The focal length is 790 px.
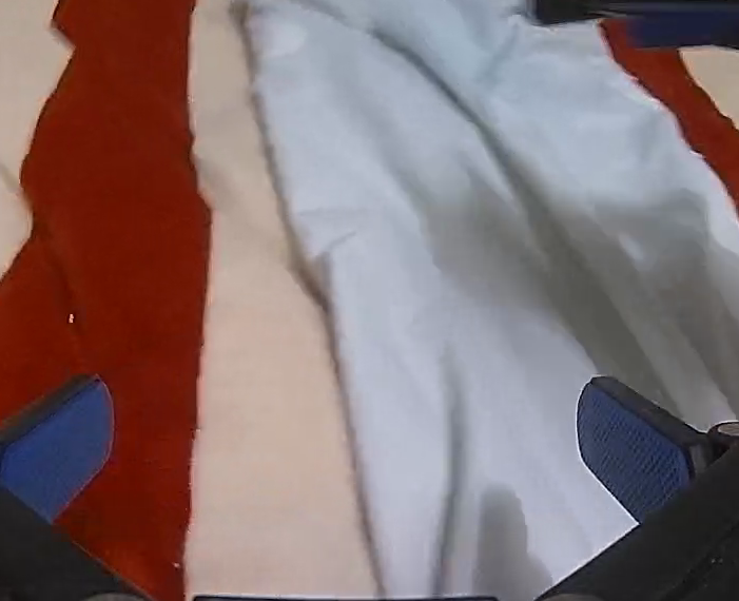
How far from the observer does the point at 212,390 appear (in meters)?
0.241

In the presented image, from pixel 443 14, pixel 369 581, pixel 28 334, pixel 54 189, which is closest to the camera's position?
pixel 369 581

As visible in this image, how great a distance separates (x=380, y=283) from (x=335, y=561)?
0.392 ft

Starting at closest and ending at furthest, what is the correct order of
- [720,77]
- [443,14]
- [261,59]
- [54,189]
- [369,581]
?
[369,581] < [54,189] < [261,59] < [443,14] < [720,77]

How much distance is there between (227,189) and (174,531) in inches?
6.57

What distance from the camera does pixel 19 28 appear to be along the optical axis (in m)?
0.383

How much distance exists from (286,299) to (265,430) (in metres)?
0.062

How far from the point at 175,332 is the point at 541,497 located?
0.128m

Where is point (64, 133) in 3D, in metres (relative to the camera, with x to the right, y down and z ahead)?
(-0.136, -0.072, 0.328)

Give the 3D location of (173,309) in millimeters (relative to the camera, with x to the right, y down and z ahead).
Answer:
(-67, 4, 264)

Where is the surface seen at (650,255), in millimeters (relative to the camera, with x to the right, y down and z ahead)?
(128, -18, 343)

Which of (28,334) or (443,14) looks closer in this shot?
(28,334)

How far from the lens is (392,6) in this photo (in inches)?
20.30

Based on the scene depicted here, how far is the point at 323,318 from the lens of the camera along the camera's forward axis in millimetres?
279

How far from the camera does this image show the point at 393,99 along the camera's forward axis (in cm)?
41.4

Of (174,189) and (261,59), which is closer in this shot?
(174,189)

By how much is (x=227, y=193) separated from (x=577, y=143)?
0.659 ft

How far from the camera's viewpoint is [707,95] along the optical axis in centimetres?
57.3

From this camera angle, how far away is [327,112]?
1.281 ft

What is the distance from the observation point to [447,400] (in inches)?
10.13

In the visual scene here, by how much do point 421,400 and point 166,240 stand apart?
0.115 m

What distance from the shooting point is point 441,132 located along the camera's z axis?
398 millimetres

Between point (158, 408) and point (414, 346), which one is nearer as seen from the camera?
point (158, 408)
